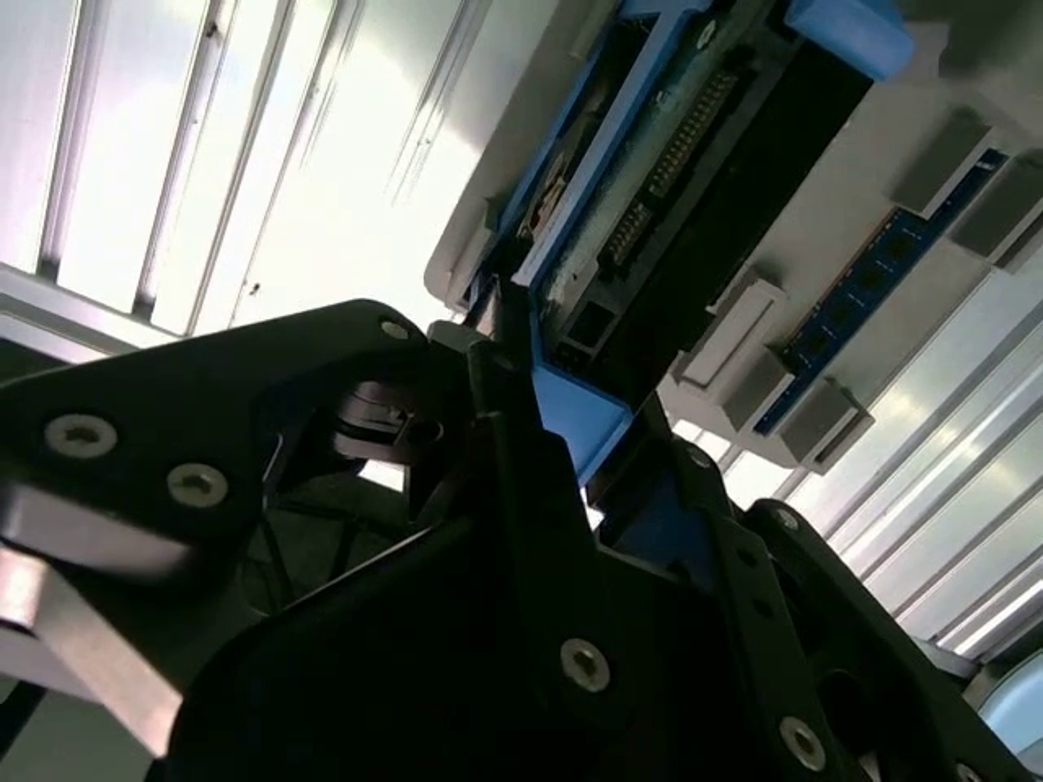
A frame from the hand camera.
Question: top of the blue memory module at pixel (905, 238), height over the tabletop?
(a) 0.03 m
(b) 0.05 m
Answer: a

